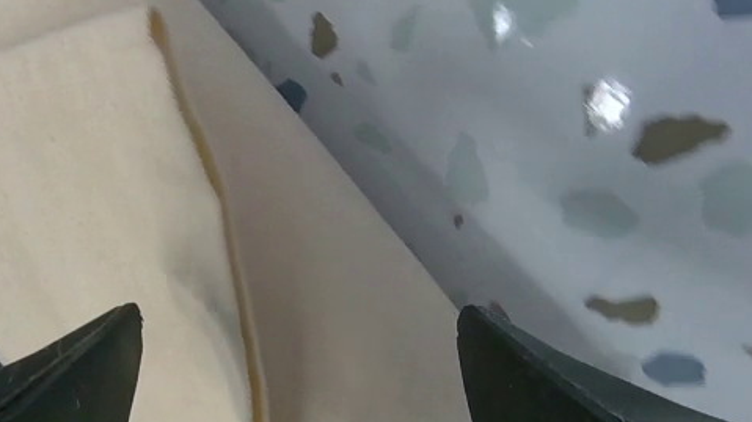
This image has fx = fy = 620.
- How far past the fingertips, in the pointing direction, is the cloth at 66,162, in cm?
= 4.7
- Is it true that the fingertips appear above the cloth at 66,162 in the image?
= no
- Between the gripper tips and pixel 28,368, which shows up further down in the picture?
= pixel 28,368
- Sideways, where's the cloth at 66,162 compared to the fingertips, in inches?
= left 2.6
